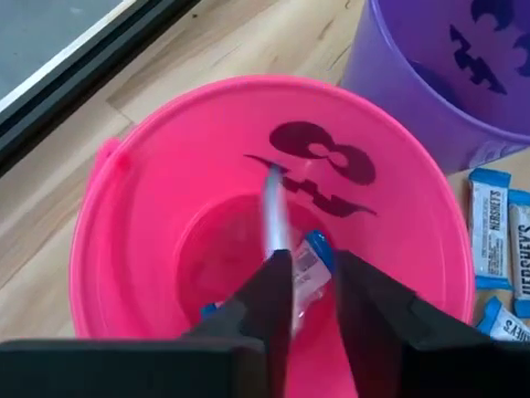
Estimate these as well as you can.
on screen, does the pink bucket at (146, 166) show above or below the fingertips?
above
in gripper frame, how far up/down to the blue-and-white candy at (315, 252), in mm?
down by 54 millimetres
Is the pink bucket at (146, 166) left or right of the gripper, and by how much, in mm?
left by 65 millimetres
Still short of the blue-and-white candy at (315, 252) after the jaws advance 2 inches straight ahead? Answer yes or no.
yes
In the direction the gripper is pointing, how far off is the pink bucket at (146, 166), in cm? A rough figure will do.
4 centimetres
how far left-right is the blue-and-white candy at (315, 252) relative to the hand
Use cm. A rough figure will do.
right by 1 centimetre
